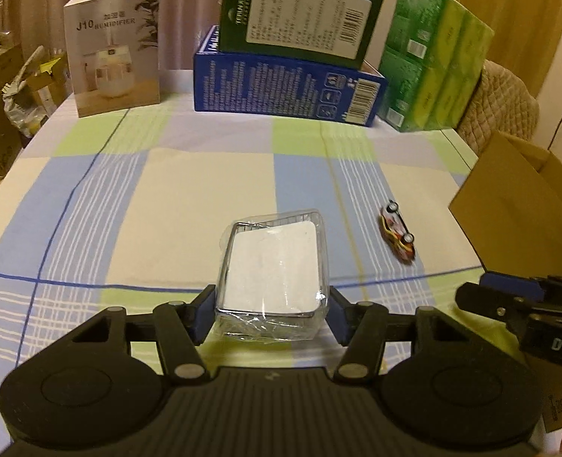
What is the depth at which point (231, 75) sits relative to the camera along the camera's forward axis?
33.3cm

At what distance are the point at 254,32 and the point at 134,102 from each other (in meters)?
0.20

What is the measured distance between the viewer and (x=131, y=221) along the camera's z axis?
0.762 ft

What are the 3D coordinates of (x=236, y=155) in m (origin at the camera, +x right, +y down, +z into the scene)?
(-0.052, -0.085, 0.317)

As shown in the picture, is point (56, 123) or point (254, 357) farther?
point (56, 123)

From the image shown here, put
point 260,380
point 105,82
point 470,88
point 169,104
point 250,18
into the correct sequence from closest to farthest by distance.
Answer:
point 260,380
point 250,18
point 105,82
point 169,104
point 470,88

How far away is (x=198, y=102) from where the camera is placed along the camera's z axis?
0.35 meters

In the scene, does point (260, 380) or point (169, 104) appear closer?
point (260, 380)

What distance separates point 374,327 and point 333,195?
23.0 centimetres

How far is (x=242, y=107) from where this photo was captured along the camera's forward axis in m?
0.37

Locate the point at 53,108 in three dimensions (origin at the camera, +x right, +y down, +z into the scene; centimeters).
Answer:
(-72.5, -38.2, 61.2)

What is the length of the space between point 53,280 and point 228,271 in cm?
16.7

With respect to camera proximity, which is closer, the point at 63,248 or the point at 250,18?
the point at 63,248

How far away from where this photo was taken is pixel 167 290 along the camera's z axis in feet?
0.66

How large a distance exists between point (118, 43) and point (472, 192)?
1.626ft

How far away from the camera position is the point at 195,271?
21.6cm

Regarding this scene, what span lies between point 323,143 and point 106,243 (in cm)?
29.1

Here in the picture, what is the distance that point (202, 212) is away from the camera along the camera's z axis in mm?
255

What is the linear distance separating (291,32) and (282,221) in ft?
0.91

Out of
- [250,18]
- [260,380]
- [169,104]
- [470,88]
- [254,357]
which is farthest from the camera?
[470,88]

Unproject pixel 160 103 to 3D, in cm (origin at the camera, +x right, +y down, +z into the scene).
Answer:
(-18.3, -19.0, 36.9)

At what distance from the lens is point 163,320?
0.09 m

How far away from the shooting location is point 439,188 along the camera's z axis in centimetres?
35.8
